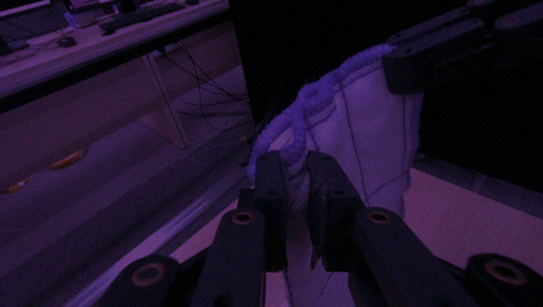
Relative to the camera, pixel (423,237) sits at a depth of 43 cm.
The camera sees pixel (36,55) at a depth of 113 cm.
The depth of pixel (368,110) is 14 cm.
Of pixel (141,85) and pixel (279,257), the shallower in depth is pixel (279,257).
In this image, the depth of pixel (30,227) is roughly 137 cm.
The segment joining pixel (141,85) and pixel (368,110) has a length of 147 cm.
